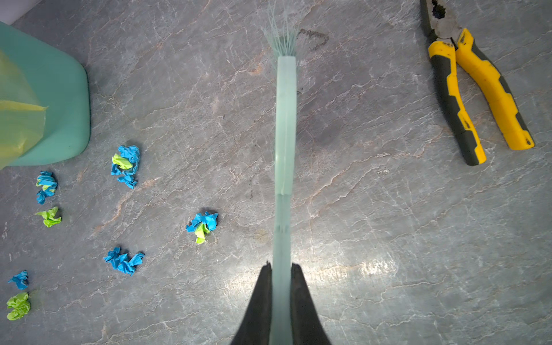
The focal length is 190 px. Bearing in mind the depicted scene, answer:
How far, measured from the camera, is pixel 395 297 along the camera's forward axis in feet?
0.711

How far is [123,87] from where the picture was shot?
1.100 feet

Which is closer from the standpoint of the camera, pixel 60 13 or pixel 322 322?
pixel 322 322

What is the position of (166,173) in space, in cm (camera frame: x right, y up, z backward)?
(-17.8, -1.0, -30.6)

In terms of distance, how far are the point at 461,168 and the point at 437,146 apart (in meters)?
0.031

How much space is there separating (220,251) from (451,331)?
27.9 cm

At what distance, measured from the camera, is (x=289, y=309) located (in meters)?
0.075

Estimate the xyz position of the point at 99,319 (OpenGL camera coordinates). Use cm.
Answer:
(-31.7, -25.3, -34.0)

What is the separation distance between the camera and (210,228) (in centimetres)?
27.2

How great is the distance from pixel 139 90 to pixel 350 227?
383mm

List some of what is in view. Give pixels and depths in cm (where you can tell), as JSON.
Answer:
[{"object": "blue wad", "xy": [19, 279]}, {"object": "blue-lime wad", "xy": [46, 186]}, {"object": "blue-and-lime wad", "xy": [203, 225], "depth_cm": 27.3}, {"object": "matching green brush", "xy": [285, 119], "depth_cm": 9.0}, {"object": "mixed wad", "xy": [125, 164], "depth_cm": 30.6}, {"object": "lime wad", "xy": [17, 304]}]

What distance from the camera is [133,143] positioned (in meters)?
0.326

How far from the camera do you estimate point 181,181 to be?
298 mm

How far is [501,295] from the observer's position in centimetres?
19.2

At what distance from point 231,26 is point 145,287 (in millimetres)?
403

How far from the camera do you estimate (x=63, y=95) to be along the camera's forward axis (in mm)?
307

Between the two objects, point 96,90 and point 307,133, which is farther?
point 96,90

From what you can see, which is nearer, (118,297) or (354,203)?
(354,203)
